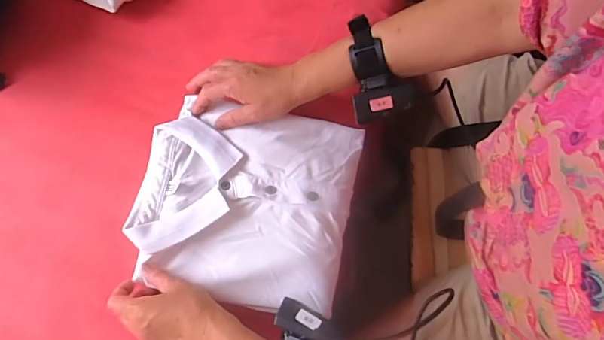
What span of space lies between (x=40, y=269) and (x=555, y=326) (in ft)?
1.771

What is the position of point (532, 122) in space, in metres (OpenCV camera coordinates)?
(0.191, -0.039, 0.350)

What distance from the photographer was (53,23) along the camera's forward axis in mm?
584

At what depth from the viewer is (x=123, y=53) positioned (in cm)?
58.4

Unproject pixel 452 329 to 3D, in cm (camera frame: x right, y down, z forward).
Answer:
(18.8, 20.0, 53.0)

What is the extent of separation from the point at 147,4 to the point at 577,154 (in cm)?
56.2

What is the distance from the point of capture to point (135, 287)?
0.489m

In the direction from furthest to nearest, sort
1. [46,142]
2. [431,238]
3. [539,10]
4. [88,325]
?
1. [431,238]
2. [46,142]
3. [88,325]
4. [539,10]

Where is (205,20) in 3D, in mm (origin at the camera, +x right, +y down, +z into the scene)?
(-139, -214, 607)

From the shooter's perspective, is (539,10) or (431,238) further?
(431,238)

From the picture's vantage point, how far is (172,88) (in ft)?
1.883

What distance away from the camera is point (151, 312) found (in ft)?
1.417

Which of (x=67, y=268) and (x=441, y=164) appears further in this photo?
(x=441, y=164)

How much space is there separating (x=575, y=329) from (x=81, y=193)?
0.537 metres

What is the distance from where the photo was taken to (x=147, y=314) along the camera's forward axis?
1.414ft

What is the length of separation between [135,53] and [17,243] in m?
0.286

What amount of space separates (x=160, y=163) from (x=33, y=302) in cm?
22.0

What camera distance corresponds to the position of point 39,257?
51.8 centimetres

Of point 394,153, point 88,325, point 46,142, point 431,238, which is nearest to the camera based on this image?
point 88,325

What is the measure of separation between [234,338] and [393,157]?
2.594ft

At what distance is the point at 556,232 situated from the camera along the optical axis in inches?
12.55

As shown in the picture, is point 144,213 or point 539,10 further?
point 144,213

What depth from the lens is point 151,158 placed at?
20.82 inches
